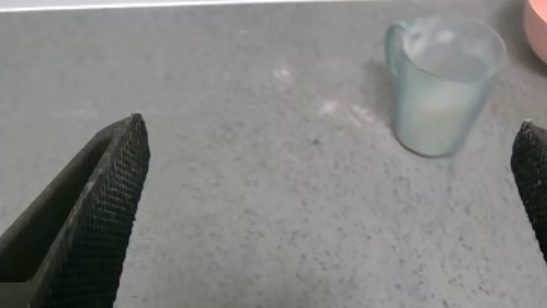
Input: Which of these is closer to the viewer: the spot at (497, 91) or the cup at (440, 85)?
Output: cup at (440, 85)
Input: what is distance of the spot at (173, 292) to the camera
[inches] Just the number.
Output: 15.5
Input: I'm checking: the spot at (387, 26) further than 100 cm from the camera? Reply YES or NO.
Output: NO
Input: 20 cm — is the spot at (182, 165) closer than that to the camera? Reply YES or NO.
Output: NO
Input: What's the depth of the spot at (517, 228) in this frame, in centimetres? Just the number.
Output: 40.8
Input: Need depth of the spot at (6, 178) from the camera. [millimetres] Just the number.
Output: 480
